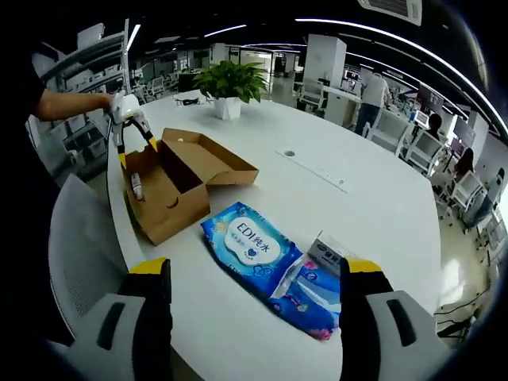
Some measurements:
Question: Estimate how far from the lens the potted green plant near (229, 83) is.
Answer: 68.2 cm

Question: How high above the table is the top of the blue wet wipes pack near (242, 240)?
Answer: 3.8 cm

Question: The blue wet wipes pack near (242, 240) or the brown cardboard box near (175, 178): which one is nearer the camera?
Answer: the blue wet wipes pack

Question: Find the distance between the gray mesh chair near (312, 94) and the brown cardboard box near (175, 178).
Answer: 329.5 cm

